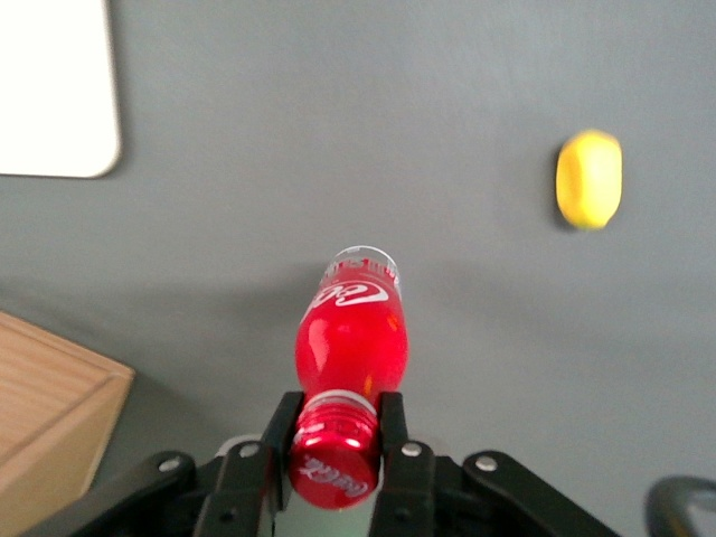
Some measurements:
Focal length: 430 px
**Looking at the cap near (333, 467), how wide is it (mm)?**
My estimate is 24 mm.

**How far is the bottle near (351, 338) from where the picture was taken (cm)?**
Around 16.1 cm.

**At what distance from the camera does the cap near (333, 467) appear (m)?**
About 0.118 m.

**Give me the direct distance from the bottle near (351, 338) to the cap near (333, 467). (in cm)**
Around 5.2 cm.

